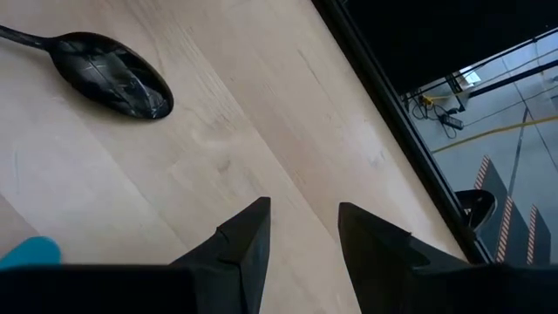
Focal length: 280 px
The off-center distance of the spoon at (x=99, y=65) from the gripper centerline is 10.9 cm to the left.
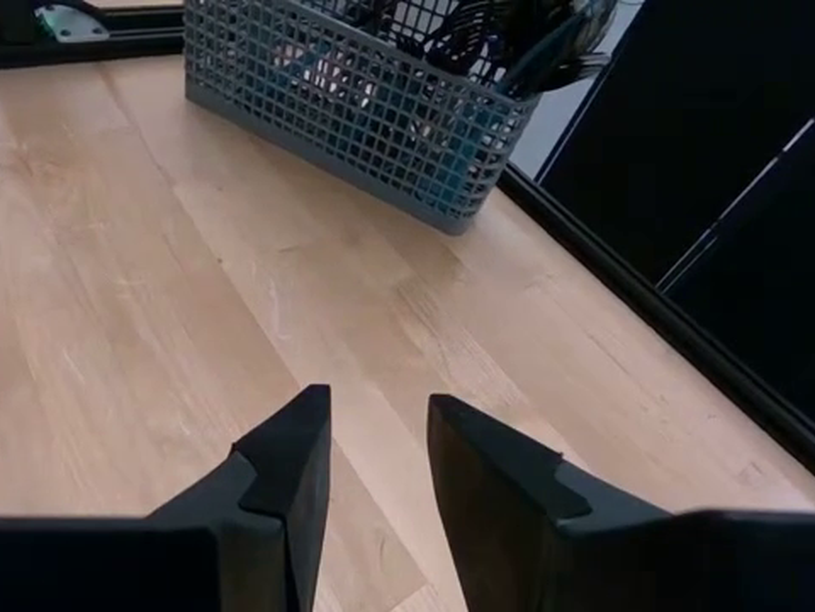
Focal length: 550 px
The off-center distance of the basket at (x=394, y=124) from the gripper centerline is 3.9 cm to the right.
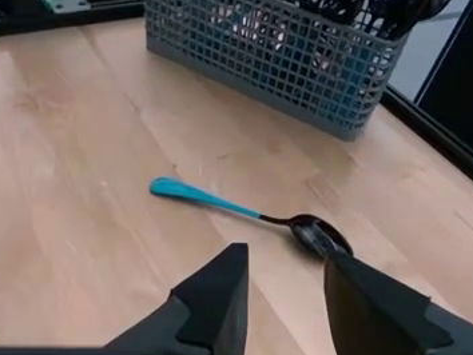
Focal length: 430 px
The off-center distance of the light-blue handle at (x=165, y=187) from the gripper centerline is 9.1 cm to the left.
